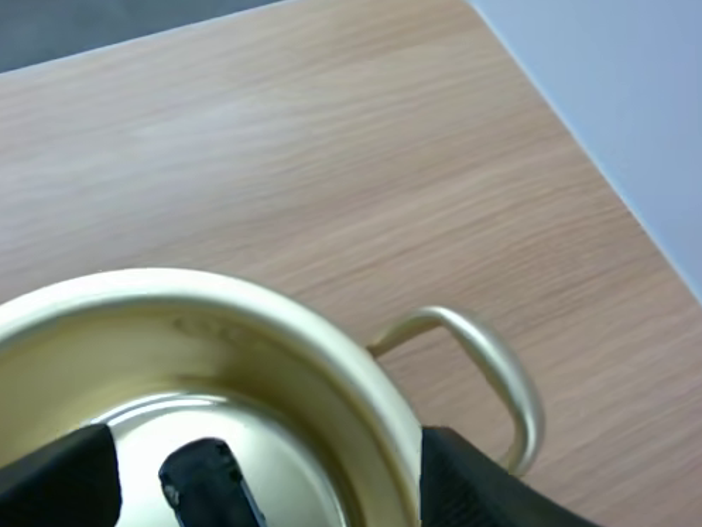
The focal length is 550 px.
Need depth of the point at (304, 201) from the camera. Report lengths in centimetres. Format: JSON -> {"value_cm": 26.0}
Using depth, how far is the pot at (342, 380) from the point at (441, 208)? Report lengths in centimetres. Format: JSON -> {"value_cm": 13.7}
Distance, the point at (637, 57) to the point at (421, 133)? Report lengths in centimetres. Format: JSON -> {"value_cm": 10.0}
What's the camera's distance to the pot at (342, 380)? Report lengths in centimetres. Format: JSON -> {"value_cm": 15.2}
